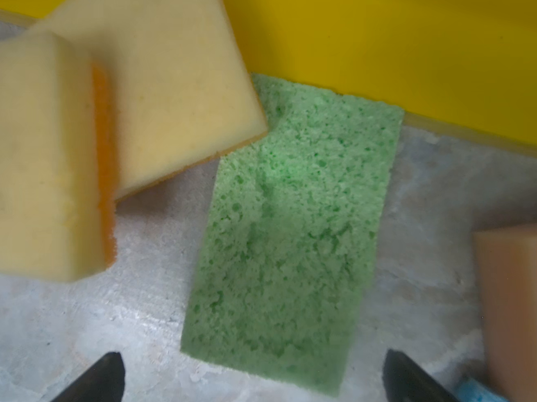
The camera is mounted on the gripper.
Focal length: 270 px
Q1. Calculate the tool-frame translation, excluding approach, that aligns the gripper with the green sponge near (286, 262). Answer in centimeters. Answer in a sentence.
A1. Shift it 1.5 cm to the right and 1.8 cm up.

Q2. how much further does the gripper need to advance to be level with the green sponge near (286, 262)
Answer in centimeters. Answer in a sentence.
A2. It's 3.1 cm.

